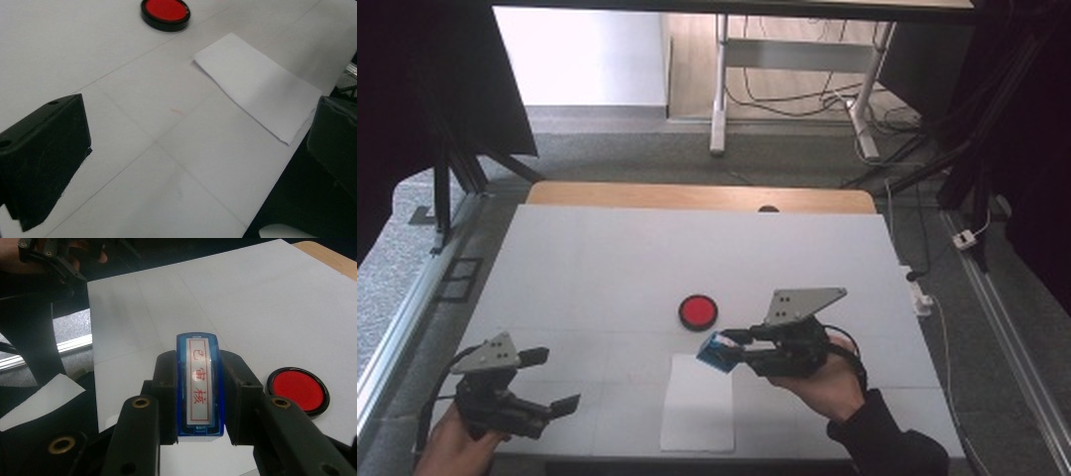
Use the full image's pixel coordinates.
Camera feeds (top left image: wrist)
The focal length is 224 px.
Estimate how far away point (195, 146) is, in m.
0.213
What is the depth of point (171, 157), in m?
0.202
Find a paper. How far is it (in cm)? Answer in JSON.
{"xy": [259, 85], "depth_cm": 27.5}
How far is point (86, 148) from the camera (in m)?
0.088
